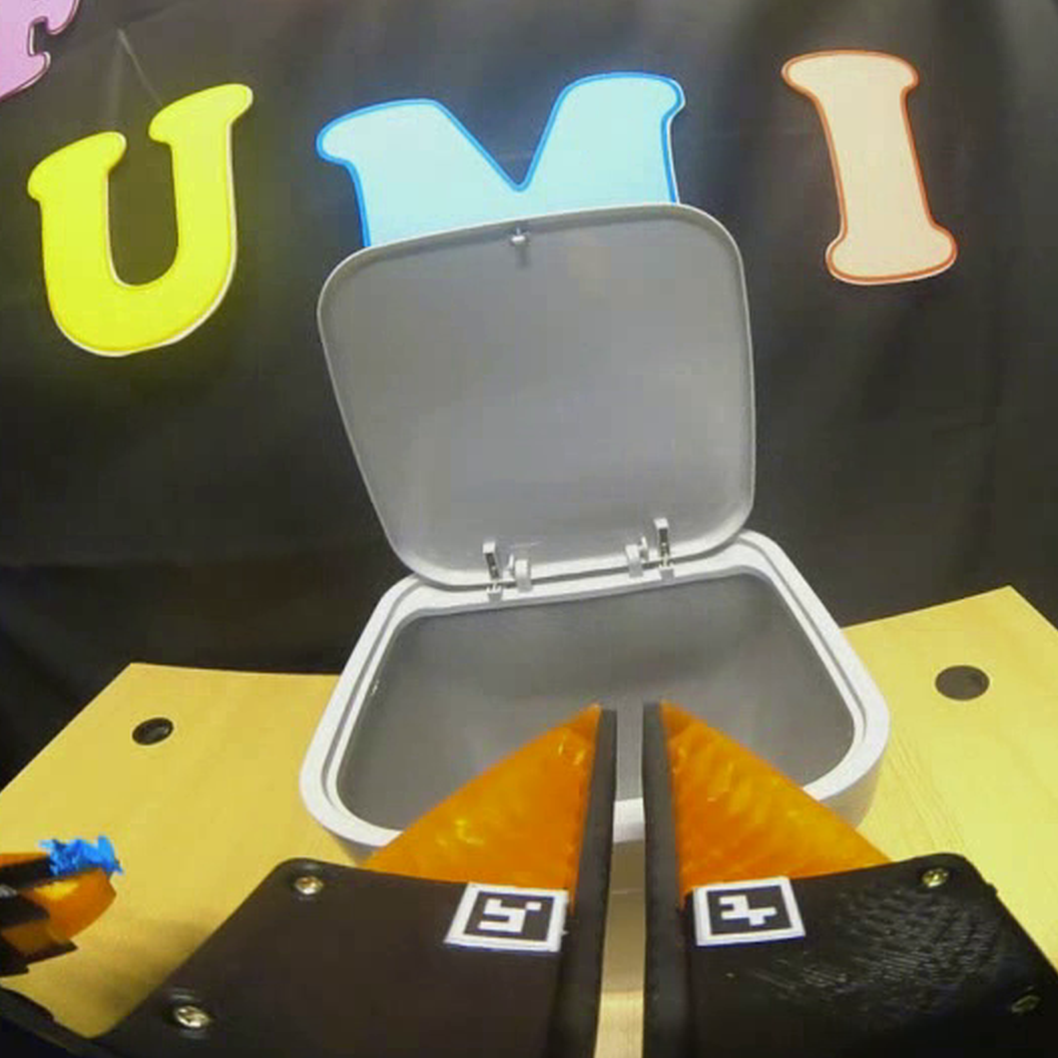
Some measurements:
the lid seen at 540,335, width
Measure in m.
0.199
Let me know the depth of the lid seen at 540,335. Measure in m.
0.285
